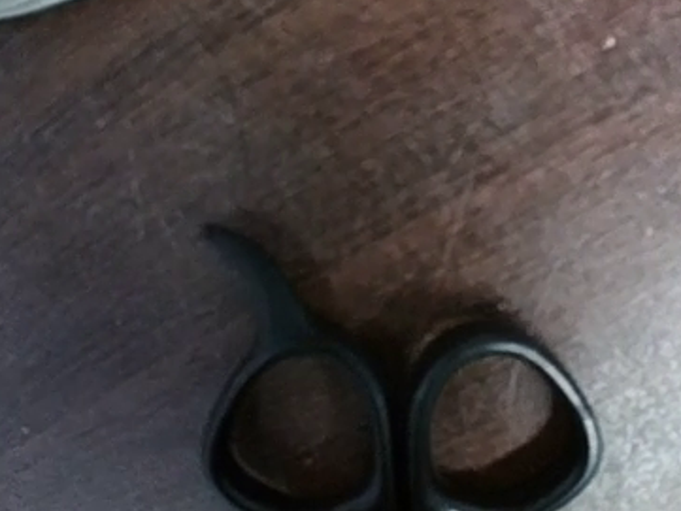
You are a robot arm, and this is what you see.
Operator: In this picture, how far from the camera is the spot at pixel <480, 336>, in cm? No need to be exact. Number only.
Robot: 8
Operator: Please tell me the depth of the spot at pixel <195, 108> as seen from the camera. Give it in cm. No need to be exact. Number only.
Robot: 8
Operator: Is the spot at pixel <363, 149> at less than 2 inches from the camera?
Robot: no
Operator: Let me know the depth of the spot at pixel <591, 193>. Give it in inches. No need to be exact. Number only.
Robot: 3
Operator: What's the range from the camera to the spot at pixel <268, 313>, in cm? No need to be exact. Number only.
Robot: 8
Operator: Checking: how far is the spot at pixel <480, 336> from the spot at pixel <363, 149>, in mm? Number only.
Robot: 28
